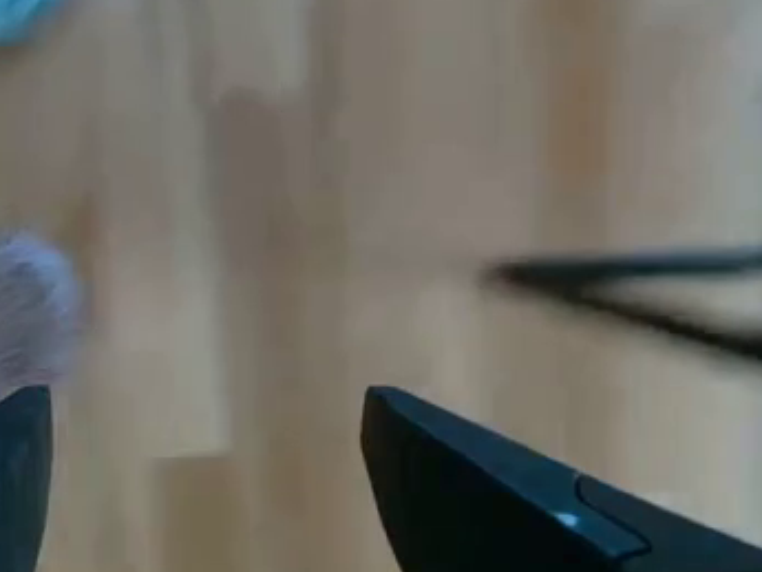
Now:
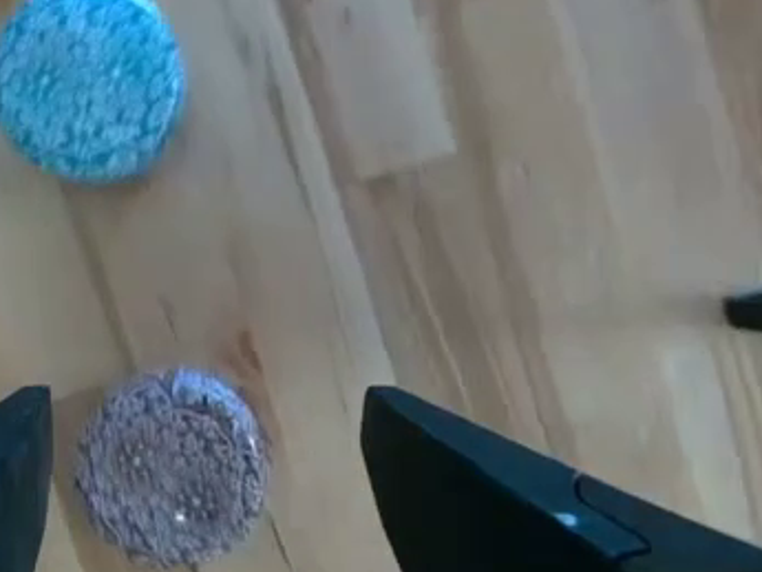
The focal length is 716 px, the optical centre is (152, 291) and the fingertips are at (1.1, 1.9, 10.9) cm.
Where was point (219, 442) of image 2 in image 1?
[41, 302]
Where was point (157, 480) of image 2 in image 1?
out of view
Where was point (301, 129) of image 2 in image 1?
[170, 33]
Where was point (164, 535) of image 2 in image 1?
out of view
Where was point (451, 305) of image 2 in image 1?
[273, 228]
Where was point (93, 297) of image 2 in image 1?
out of view
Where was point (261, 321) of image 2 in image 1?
[103, 207]
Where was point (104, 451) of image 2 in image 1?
out of view
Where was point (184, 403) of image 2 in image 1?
[13, 263]
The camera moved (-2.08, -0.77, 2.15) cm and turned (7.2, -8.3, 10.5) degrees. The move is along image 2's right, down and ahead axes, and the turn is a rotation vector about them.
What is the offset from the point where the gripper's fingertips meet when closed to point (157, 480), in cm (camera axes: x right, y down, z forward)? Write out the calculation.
Same point in image 1: out of view, so can't triangulate
Estimated depth ≈ 22.8 cm
Right of the camera = (x - centre x) * depth / focal length = (157 - 152) * 22.8 / 716 = 0.2 cm
Down from the camera = (y - centre y) * depth / focal length = (480 - 291) * 22.8 / 716 = 6.0 cm
Offset = (right, down, depth) - fingertips = (0.2, 6.0, 22.8) - (1.1, 1.9, 10.9) = (-0.9, 4.1, 11.9) cm
If I closed now, would that point be between the fingertips? no
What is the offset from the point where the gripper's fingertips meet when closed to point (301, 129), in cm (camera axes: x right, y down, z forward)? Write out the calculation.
Same point in image 1: (170, 33)
Lens distortion: small
Without the rotation = (170, 33) rotated by (-7.2, 8.3, -10.5) degrees = (234, 120)
Parallax in x = 234 - 301 = -67 px
Pixels from centre = 234 - 152 = 82 px
Depth = (focal length * move right - pixels from centre * move ahead) / parallax = (716 * (-2.08) - 82 * 2.15) / (-67) = (-1489.28 - 176.3) / (-67) = -1665.58 / (-67) = 24.9 cm
Right of the camera = (x - centre x) * depth / focal length = (301 - 152) * 24.9 / 716 = 5.2 cm
Down from the camera = (y - centre y) * depth / focal length = (129 - 291) * 24.9 / 716 = -5.6 cm
Offset = (right, down, depth) - fingertips = (5.2, -5.6, 24.9) - (1.1, 1.9, 10.9) = (4.1, -7.5, 14.0) cm
If I closed now, would that point be between the fingertips? no
